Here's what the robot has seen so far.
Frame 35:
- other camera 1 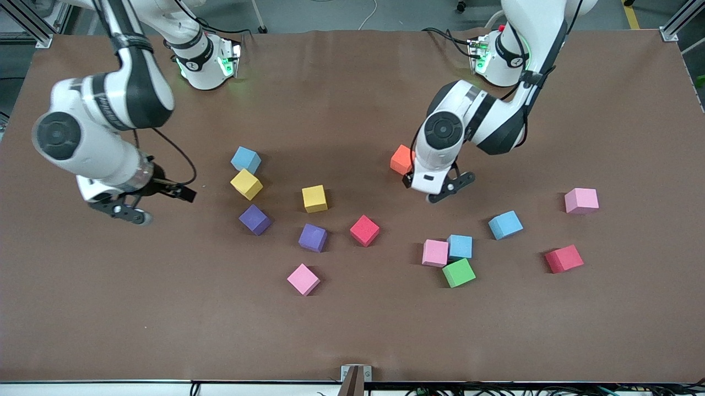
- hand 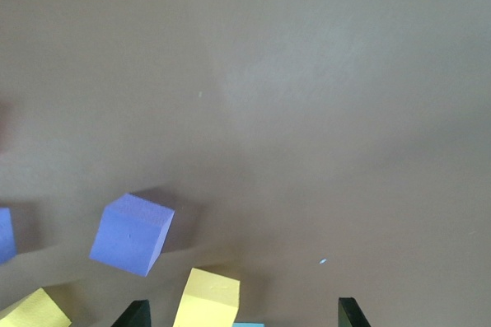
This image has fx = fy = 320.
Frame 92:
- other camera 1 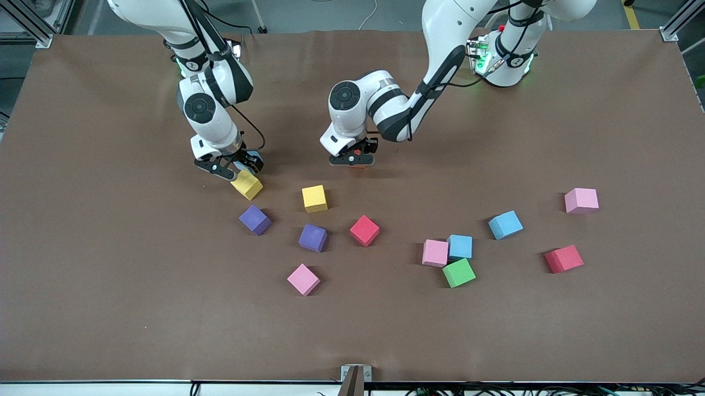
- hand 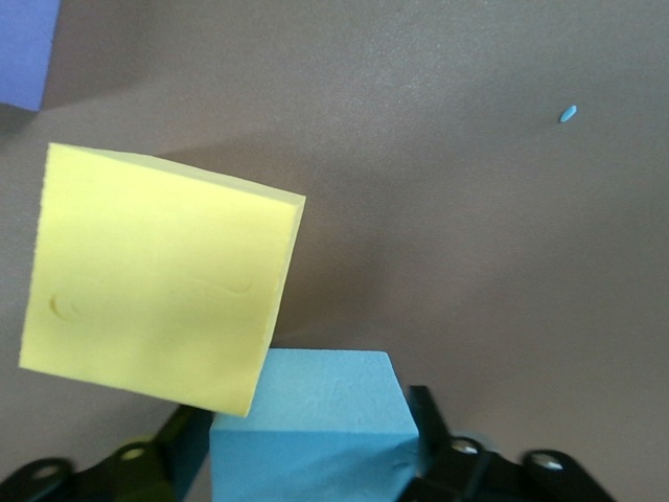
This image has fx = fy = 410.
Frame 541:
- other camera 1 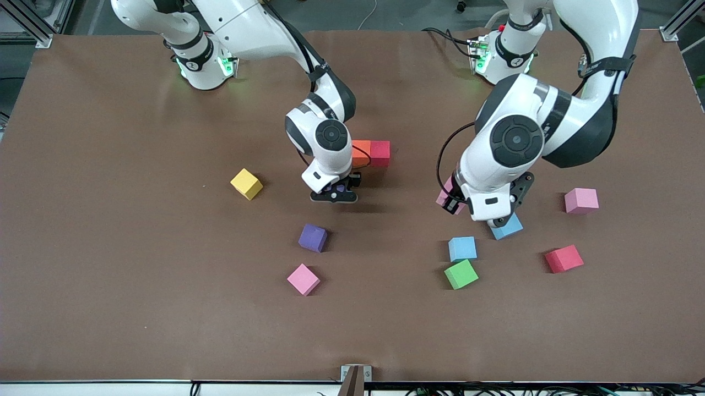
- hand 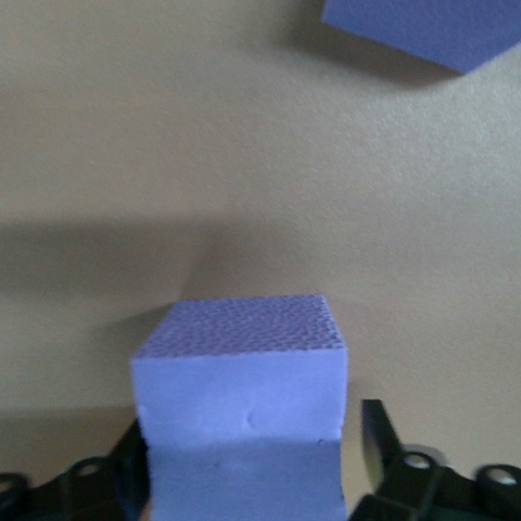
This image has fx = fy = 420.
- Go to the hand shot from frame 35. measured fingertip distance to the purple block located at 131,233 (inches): 8.0
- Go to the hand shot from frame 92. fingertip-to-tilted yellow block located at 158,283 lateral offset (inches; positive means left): 1.4
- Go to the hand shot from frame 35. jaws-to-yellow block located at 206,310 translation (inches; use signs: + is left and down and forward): (2.0, 3.7, 6.8)
